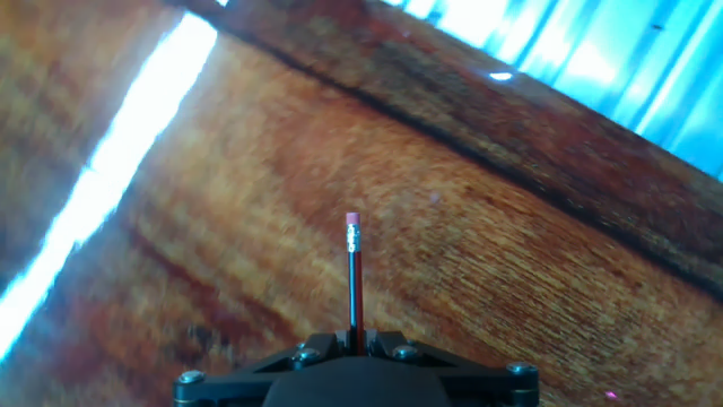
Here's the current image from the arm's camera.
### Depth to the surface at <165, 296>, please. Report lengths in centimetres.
approximately 33.7 centimetres

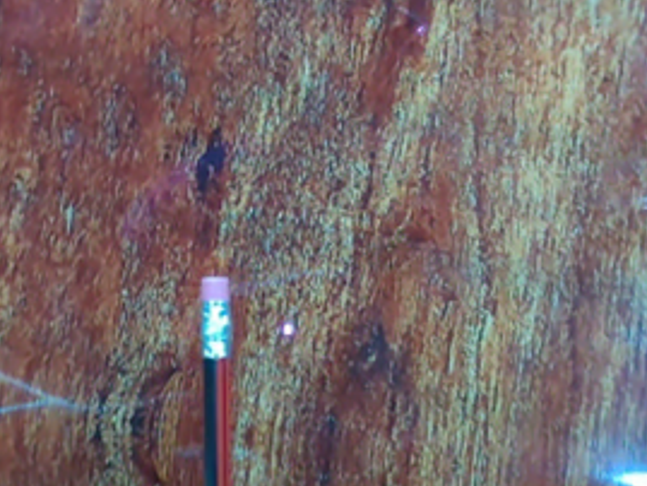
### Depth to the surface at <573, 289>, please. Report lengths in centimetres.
approximately 32.0 centimetres

